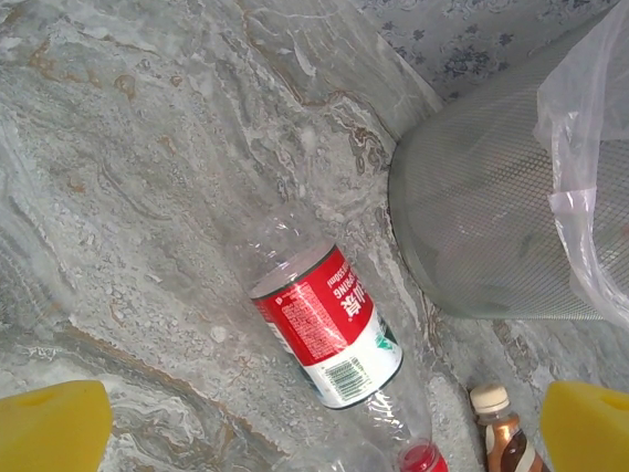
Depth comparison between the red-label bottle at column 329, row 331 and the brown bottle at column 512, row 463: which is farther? the brown bottle
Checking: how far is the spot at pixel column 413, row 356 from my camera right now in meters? 0.378 m
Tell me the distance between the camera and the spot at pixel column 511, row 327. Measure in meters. 0.479 m
